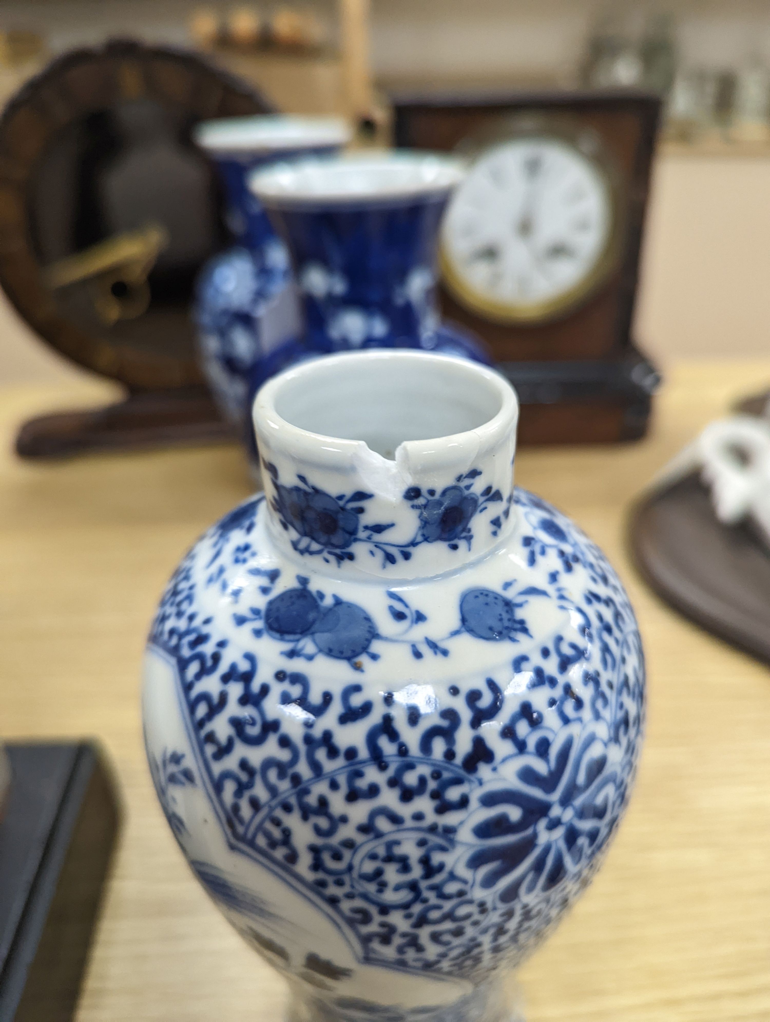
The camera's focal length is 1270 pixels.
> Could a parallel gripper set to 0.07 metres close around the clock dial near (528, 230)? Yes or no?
no
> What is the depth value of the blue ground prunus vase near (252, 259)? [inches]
30.4 inches
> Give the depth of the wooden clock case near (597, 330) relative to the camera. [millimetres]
857 millimetres
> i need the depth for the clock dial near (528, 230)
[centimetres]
82.1 centimetres
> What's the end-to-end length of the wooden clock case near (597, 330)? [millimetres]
235 millimetres
